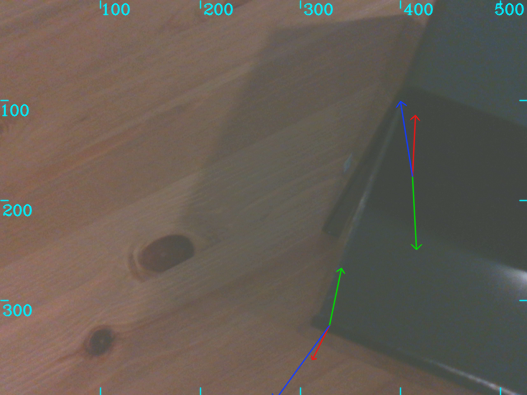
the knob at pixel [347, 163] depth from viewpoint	0.308 metres
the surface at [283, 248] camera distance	0.294 metres
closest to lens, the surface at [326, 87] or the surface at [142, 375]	The surface at [142, 375]
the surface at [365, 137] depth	0.315 metres
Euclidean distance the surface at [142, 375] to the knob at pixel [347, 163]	0.171 metres
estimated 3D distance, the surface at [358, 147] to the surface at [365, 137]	0.009 metres
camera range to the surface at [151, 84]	0.325 metres
